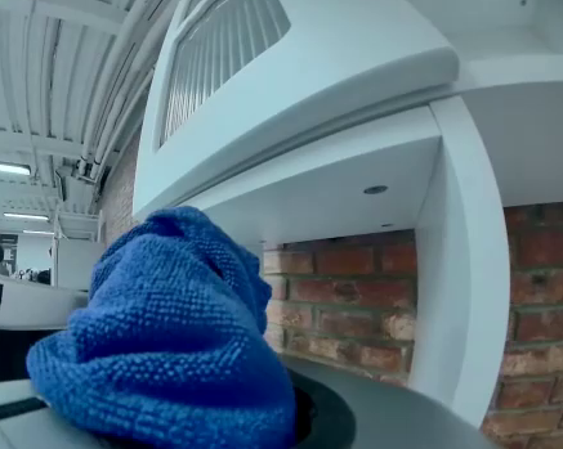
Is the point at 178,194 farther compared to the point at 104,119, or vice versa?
the point at 104,119

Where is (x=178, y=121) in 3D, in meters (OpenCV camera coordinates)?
(-0.097, -0.108, 0.172)

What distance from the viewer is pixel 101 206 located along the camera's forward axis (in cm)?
212.2

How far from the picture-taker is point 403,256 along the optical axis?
32.8 centimetres

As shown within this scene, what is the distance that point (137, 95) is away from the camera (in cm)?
115.0

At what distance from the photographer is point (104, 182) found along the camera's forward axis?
7.179 ft

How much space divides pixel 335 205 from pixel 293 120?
8.1cm

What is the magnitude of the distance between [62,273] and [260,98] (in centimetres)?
240.8

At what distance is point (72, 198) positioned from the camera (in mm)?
1909

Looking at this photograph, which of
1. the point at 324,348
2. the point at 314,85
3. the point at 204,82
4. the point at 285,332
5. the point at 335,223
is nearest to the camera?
the point at 314,85

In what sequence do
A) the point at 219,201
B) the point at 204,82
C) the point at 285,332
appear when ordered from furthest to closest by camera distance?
the point at 285,332, the point at 204,82, the point at 219,201

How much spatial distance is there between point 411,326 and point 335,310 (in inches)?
5.63

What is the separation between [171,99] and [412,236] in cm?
41.2

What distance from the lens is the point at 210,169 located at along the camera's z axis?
12.6 centimetres

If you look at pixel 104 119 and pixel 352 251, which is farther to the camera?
pixel 104 119

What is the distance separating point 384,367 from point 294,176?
392 millimetres

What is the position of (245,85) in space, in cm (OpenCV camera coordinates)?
(-1.8, -8.5, 10.7)

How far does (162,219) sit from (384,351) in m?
0.410

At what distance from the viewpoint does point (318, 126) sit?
0.309 ft

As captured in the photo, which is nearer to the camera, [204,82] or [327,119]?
[327,119]

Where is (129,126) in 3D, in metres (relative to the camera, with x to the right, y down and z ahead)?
(-1.422, -1.048, 1.500)

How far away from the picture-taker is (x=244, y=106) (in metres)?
0.104

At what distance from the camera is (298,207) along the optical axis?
160 millimetres
